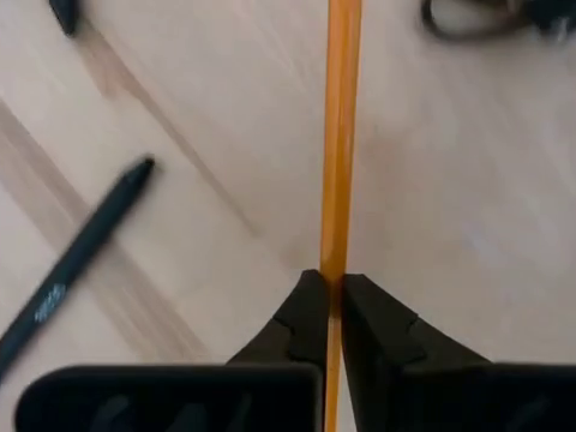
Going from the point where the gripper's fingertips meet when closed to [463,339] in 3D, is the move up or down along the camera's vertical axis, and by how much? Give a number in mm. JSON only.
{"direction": "down", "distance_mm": 27}

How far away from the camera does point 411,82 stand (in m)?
0.130

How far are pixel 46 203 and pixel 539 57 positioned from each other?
0.612 ft

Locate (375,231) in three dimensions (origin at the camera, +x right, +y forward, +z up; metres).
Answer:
(0.032, 0.140, -0.005)

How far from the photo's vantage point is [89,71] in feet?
0.469

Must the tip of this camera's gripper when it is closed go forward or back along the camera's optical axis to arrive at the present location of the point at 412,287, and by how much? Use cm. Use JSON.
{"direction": "forward", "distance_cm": 3.3}

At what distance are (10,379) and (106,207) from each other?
0.097 meters

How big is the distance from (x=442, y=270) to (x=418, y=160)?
4.1cm

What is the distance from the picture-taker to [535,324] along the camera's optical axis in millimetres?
139

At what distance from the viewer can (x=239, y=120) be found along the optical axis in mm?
140

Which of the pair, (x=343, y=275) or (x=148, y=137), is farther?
(x=148, y=137)

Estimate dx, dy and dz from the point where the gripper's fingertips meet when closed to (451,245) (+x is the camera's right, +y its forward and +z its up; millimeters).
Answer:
(47, 29, 8)

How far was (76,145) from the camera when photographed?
0.487ft

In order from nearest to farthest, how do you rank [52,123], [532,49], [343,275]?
[343,275] < [532,49] < [52,123]

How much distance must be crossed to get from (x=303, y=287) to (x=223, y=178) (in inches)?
2.61

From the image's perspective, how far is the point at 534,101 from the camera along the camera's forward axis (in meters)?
0.126

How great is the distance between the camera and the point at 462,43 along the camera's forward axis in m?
0.126

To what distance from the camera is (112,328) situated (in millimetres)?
160

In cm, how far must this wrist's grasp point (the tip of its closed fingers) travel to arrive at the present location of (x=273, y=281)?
4.4

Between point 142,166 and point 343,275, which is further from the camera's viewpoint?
point 142,166

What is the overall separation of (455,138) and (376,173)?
29mm

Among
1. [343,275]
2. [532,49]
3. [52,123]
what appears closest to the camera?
[343,275]

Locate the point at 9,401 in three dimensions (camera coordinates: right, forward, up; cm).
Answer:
(-12.5, 17.3, -8.3)

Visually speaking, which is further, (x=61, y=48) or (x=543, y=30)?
(x=61, y=48)

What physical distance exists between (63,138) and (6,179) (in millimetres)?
31

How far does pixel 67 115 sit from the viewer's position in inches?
5.78

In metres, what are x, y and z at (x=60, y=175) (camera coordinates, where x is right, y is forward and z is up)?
(-0.089, 0.151, 0.016)
